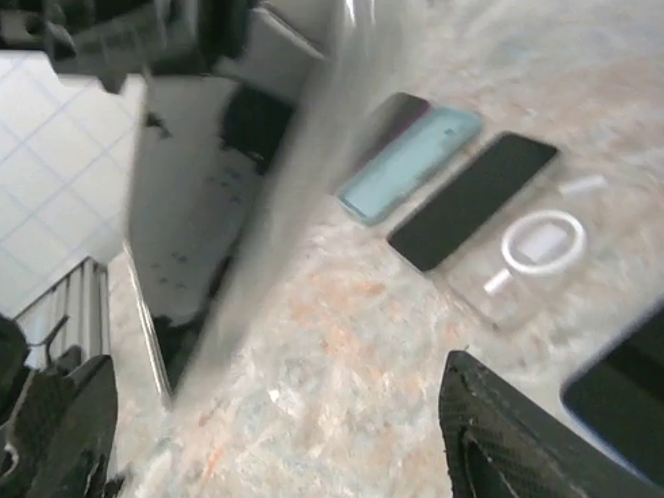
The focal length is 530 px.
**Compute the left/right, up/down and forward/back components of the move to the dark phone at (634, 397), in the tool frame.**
18.3 centimetres right, 14.0 centimetres down, 12.5 centimetres forward.

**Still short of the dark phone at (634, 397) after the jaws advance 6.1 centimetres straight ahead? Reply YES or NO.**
YES

